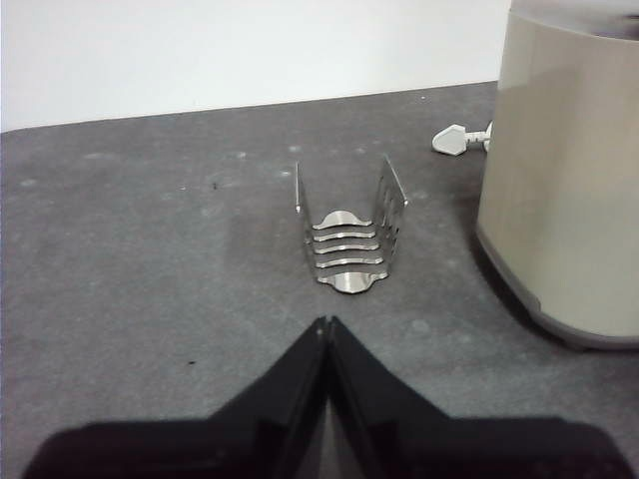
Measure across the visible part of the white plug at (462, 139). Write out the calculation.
Actual span ~ 2.9 cm
Edge pixels: (461, 125), (463, 151)
Span in the image = sqrt((463 - 461)**2 + (151 - 125)**2) = 26 px
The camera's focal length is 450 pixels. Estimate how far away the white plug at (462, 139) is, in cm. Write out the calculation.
Distance = focal length * actual span / span in the image = 450 * 2.9 / 26 = 50.2 cm
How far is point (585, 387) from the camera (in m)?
0.247
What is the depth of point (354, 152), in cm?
54.0
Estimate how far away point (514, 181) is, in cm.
27.4
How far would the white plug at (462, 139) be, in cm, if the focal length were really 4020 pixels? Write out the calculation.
Distance = focal length * actual span / span in the image = 4020 * 2.9 / 26 = 448.4 cm
